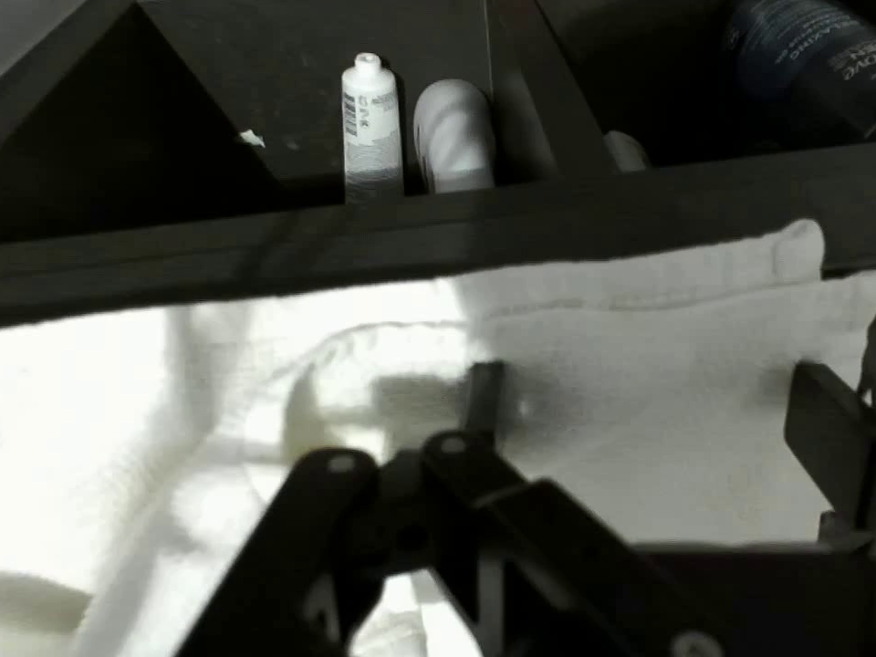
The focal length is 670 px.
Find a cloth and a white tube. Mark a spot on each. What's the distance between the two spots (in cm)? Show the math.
Cloth: at (129, 439), depth ≈ 16.0 cm
White tube: at (371, 142), depth ≈ 40.4 cm
Difference in the image plane ≈ 13.9 cm
Depth difference = 40.4 − 16.0 = 24.4 cm
Distance = √(difference in the image plane² + depth difference²) = √(13.9² + 24.4²) = 28.1 cm
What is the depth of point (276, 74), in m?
0.392
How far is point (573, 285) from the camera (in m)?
0.152
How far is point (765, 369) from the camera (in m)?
0.163
